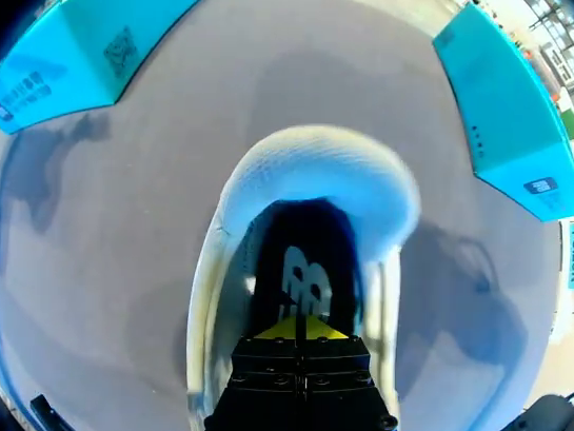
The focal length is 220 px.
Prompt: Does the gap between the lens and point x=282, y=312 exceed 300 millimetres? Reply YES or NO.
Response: NO

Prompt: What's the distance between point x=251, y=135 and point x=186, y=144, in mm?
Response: 51

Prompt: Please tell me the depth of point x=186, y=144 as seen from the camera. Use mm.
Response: 155

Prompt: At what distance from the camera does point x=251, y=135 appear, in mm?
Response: 164

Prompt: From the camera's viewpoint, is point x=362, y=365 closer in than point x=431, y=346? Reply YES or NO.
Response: YES

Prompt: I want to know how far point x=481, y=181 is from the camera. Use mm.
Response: 202

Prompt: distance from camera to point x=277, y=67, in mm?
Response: 181

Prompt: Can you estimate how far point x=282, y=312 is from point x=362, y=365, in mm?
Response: 54

